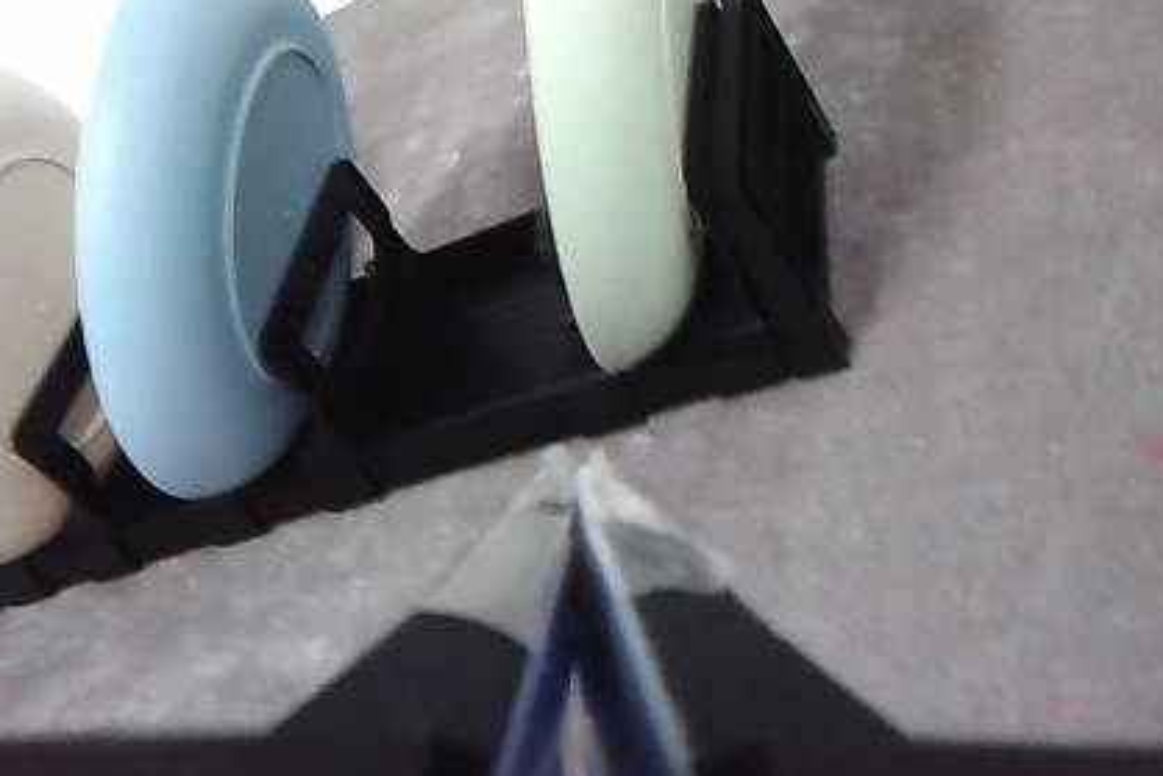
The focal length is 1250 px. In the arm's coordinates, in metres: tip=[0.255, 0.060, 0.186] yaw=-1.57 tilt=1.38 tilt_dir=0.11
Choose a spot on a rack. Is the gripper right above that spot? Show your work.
Rack: at (499, 326)
Where the gripper would land: below the picture
Error right in the picture ≈ -0.118 m
Error up in the picture ≈ 0.287 m
Picture right, in the arm's axes = (cos(yaw), sin(yaw)) = (cos(-1.57), sin(-1.57)) = (0.001, -1.000)
Picture up, in the arm's axes = (-sin(yaw), cos(yaw)) = (1.000, 0.001)
Move = error right × picture right + error up × picture up = -0.118 × (0.001, -1.000) + 0.287 × (1.000, 0.001) = (0.287, 0.118) m
New position = tip + move = (0.255, 0.060) + (0.287, 0.118) = (0.542, 0.178) m
Length of the move = √(0.287² + 0.118²) = 0.310 m
Lined up (within 0.02 m)? 0.310 ≥ 0.02, so no
